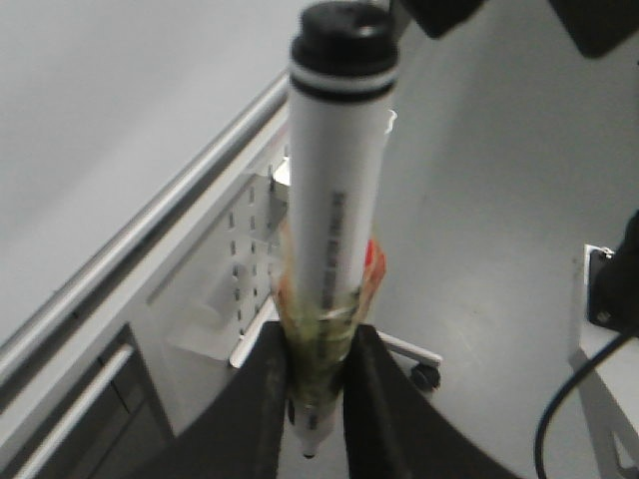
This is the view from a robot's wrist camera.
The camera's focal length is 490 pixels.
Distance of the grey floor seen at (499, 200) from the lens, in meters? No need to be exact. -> 1.6 m
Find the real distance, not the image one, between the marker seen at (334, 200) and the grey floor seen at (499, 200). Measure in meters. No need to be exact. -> 1.6 m
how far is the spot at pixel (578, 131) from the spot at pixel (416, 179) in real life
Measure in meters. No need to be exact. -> 0.7 m
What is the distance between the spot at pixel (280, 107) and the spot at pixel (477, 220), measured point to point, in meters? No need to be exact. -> 1.1 m
